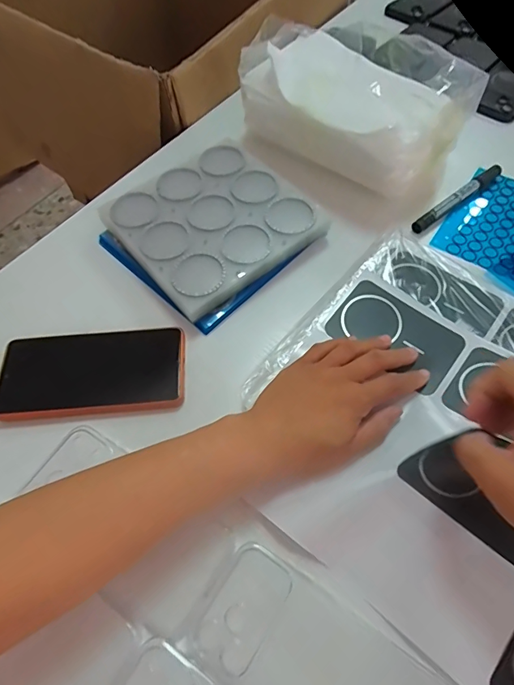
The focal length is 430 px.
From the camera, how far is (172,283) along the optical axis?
1.297ft

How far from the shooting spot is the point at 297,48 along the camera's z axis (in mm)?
492

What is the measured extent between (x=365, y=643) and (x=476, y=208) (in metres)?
0.435

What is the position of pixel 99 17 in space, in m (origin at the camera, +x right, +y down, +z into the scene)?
(-0.345, -0.710, 0.932)

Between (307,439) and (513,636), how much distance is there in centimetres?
17.6

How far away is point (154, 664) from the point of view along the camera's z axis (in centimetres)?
27.4

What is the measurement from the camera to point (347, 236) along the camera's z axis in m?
0.464

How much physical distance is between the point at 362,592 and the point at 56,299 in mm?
422

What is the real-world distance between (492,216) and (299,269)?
222mm

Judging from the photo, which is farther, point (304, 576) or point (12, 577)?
point (304, 576)

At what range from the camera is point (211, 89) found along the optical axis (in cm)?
57.1

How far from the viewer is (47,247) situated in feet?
1.535

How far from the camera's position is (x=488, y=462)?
0.802 ft

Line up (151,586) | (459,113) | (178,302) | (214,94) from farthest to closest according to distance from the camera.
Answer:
(214,94) > (459,113) > (178,302) > (151,586)

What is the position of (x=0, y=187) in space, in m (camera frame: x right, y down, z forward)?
(-0.995, -0.603, 1.655)

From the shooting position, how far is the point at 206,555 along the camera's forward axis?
30.3 centimetres

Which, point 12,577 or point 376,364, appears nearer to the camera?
point 12,577

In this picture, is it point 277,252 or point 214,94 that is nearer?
point 277,252

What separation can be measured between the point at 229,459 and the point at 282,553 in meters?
0.085

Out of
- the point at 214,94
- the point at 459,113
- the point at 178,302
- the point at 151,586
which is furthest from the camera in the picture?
the point at 214,94

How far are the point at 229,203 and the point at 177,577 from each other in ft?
1.128

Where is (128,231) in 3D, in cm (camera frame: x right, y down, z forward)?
(-13.1, -11.3, 43.5)

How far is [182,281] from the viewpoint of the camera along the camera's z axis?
39.7cm
